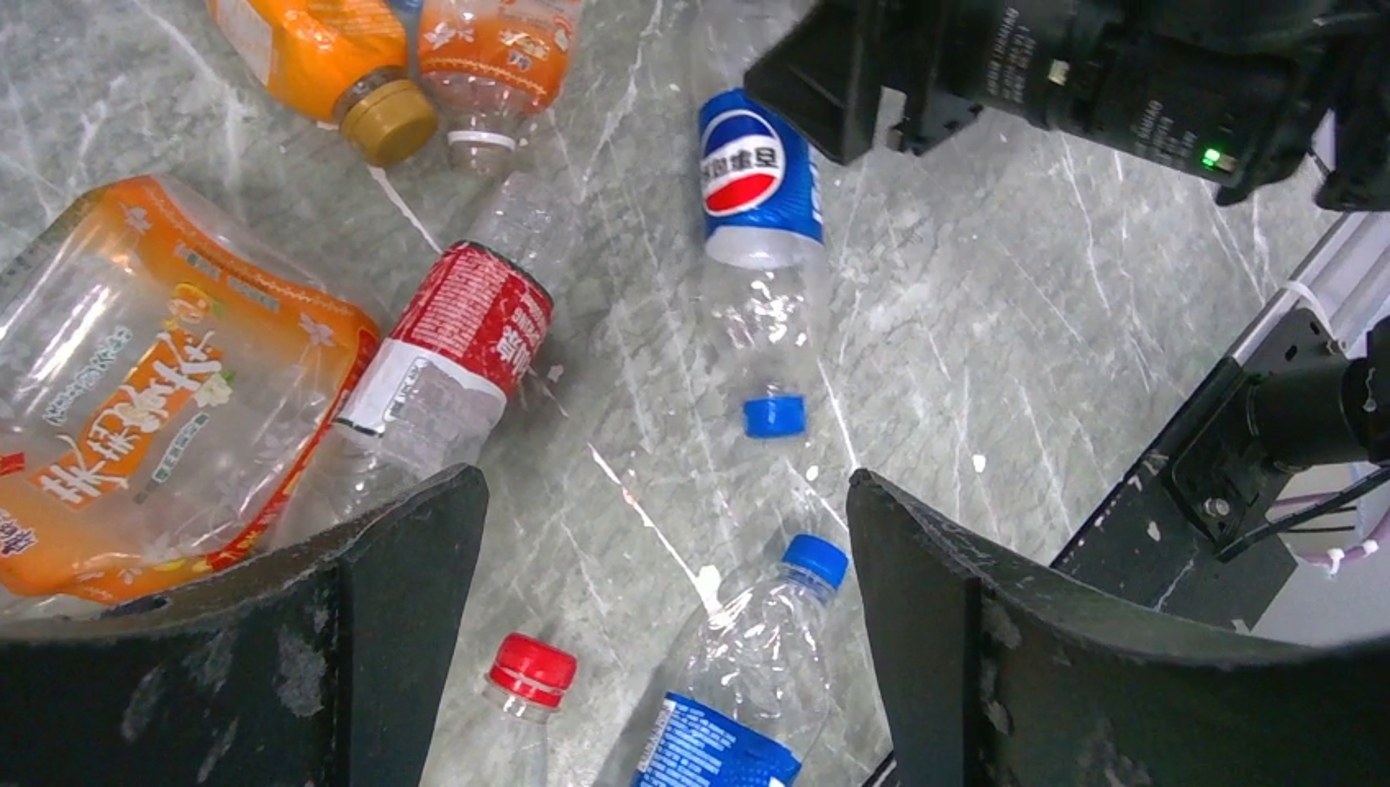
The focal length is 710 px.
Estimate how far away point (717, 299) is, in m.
0.376
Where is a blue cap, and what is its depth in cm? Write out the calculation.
Pixel: (774, 417)
Edges: (744, 420), (805, 414)
Apparent size = √((805 - 744)² + (420 - 414)²) = 61 px
True size ≈ 3.0 cm
Depth = focal length · true size / apparent size = 710 · 3.0 / 61 = 34.9 cm
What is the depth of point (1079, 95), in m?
0.238
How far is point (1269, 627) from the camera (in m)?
0.441
